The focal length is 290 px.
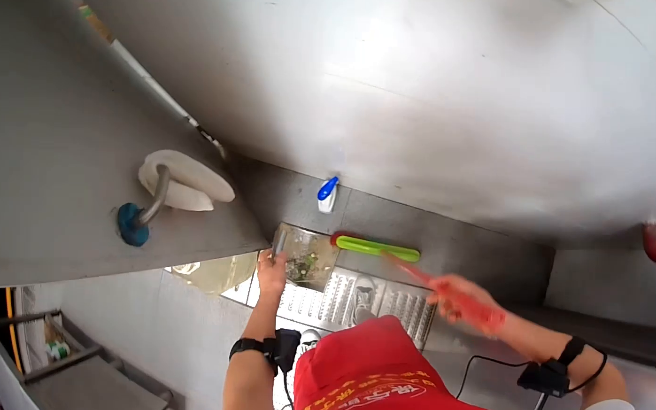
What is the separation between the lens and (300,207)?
1286 mm

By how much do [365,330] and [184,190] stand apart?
2.056 ft

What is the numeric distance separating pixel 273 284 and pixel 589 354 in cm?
53.3

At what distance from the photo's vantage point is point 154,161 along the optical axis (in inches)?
15.75

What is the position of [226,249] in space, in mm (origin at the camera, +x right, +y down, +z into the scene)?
(-256, 110, 684)

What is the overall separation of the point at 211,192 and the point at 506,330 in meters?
0.600

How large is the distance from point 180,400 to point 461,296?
5.778ft

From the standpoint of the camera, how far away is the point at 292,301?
125.8cm

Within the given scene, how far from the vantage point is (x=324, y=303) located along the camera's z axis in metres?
1.269

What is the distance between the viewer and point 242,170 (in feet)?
4.577

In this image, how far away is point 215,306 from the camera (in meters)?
1.262

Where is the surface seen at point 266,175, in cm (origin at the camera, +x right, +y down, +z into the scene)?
(-29.7, -13.6, 135.3)

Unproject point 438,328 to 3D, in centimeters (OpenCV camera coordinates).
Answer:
(51.5, 60.3, 123.0)

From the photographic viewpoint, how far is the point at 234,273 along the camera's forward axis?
3.226 feet

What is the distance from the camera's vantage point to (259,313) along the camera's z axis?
0.445 meters

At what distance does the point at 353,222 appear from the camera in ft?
4.230

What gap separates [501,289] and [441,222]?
1.703 ft
